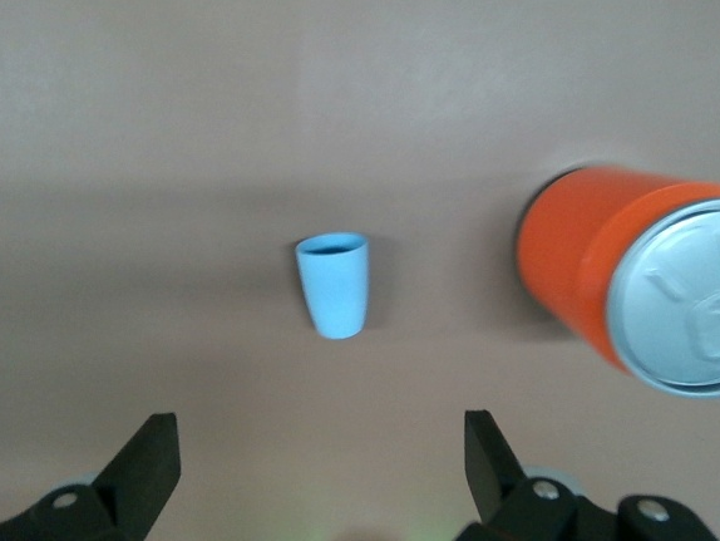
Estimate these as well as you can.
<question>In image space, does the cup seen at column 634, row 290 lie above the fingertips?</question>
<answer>yes</answer>
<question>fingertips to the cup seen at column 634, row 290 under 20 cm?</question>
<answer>no</answer>
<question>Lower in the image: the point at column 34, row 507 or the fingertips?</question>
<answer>the point at column 34, row 507</answer>
